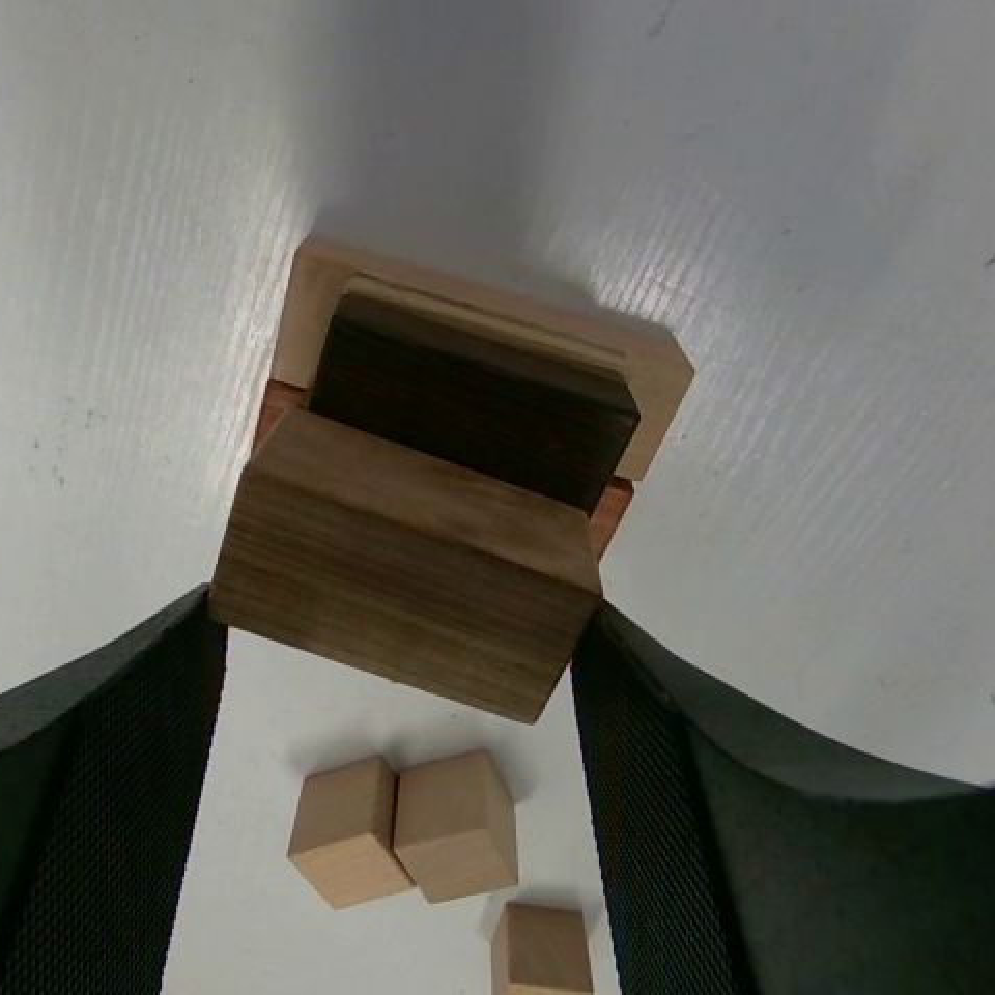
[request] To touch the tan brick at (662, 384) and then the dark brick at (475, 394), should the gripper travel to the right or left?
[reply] left
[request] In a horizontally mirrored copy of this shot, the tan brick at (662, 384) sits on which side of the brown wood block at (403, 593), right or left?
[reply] left
